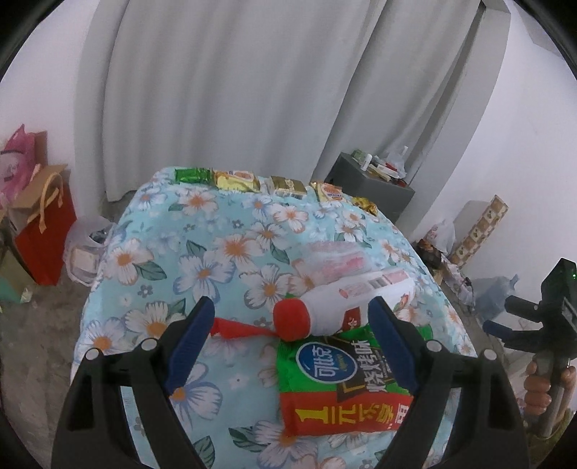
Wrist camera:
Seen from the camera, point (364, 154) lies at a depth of 119.4 cm.
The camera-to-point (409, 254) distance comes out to 42.7 cm.
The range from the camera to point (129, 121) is 74.7 cm.
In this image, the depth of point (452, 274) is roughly 128.8 cm.
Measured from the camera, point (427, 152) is 132.9 cm away.
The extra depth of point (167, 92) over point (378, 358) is 54.9 cm.
